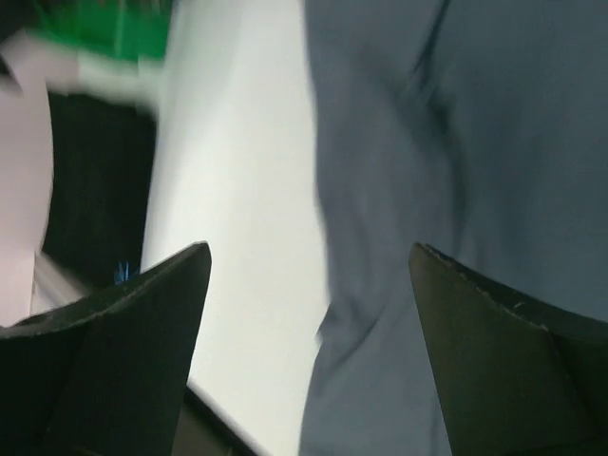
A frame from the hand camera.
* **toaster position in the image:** Not in frame.
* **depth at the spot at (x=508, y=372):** 74 millimetres.
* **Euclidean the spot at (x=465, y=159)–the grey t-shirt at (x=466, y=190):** 21 millimetres.
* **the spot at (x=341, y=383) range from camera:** 319 millimetres.
